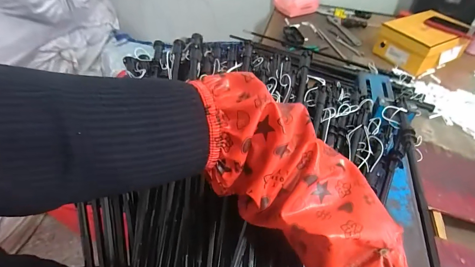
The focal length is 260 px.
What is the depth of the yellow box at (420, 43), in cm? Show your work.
Edges: (374, 44), (468, 43)
Physical size ≈ 34.3 cm
Apparent size = sqrt((468 - 374)^2 + (44 - 43)^2) = 94 px
Distance from the camera = focal length * physical size / apparent size = 260 * 34.3 / 94 = 94.9 cm
